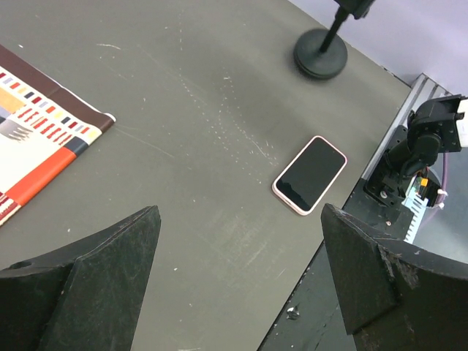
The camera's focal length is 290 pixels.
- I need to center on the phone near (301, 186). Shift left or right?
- For the phone near (301, 186), it's right.
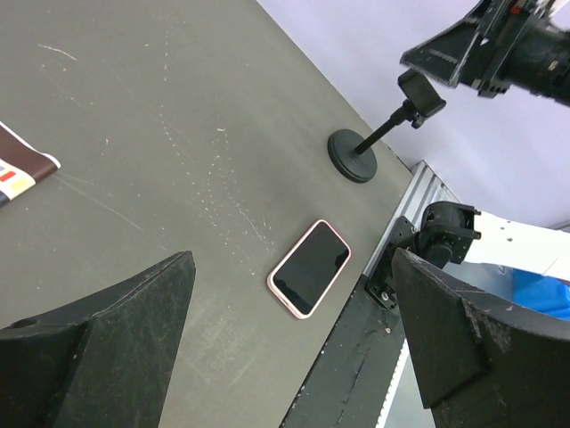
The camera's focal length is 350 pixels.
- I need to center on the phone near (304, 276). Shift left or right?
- For the phone near (304, 276), it's right.
